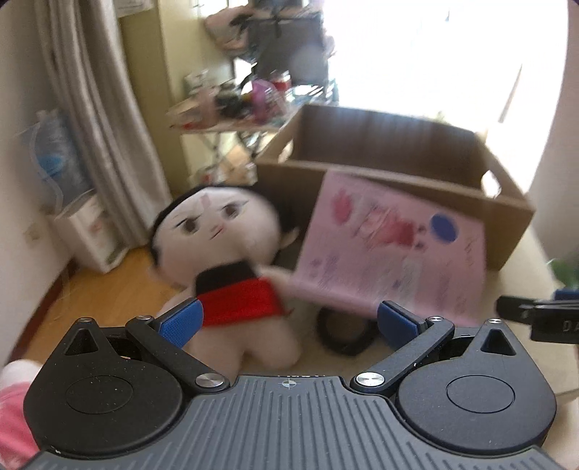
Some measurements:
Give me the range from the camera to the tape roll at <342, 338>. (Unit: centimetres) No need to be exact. It's roughly 24 cm from the lens.
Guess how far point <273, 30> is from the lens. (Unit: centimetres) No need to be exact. I'd say 104 cm.
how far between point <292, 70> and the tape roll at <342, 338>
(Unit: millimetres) The distance is about 1435 mm.
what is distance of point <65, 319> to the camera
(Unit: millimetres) About 810 mm.
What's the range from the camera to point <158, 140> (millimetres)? I'd estimate 1167 mm.
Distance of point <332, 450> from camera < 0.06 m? yes
